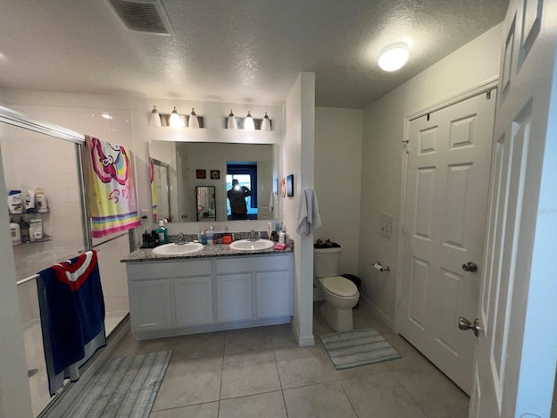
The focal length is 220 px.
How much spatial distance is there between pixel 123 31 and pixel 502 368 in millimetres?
2262

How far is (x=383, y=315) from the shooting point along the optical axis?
7.76 feet

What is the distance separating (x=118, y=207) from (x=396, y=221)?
2681mm

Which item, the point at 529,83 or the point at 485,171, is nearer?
the point at 529,83

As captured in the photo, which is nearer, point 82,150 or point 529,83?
point 529,83

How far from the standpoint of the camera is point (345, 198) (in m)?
2.77

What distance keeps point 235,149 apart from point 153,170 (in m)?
0.91

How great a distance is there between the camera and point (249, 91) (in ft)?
7.29

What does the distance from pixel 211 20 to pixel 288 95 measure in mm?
1113

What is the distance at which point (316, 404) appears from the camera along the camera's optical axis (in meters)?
1.48

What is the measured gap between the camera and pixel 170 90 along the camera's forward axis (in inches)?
86.5

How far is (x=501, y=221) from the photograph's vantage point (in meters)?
0.64

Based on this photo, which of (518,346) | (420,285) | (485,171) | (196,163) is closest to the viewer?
(518,346)

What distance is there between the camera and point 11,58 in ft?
5.36

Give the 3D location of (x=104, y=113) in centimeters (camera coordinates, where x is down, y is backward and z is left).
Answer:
(-98, -230, 178)

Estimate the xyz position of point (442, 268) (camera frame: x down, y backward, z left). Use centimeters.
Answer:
(46, -169, -127)

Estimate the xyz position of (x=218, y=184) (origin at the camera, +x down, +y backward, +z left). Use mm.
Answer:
(-279, -2535, 687)

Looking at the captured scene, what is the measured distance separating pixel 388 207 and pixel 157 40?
93.1 inches

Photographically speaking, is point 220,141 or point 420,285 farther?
point 220,141

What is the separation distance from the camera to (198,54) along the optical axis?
160cm

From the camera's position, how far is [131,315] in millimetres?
2013

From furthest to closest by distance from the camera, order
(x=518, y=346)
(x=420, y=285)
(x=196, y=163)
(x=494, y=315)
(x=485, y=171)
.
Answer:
(x=196, y=163), (x=420, y=285), (x=485, y=171), (x=494, y=315), (x=518, y=346)

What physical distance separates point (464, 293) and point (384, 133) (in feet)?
5.32
